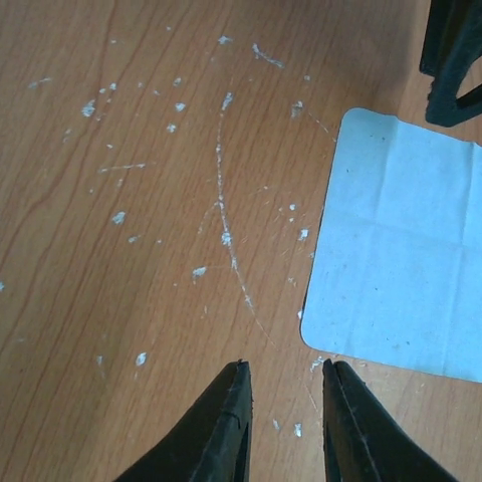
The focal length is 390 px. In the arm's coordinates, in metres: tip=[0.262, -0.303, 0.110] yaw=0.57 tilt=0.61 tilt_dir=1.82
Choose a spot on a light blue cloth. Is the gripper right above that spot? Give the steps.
Light blue cloth: at (427, 280)
Spot straight below the gripper: (243, 343)
Error right in the picture ≈ 0.100 m
Error up in the picture ≈ 0.031 m
Picture right, in the arm's axes = (cos(yaw), sin(yaw)) = (cos(0.57), sin(0.57)) = (0.842, 0.540)
Picture up, in the arm's axes = (-sin(yaw), cos(yaw)) = (-0.540, 0.842)
Move = error right × picture right + error up × picture up = 0.100 × (0.842, 0.540) + 0.031 × (-0.540, 0.842) = (0.067, 0.080) m
Target = tip + move = (0.262, -0.303) + (0.067, 0.080) = (0.329, -0.223) m
Length of the move = √(0.067² + 0.080²) = 0.104 m
Lined up (within 0.02 m)? 0.104 ≥ 0.02, so no
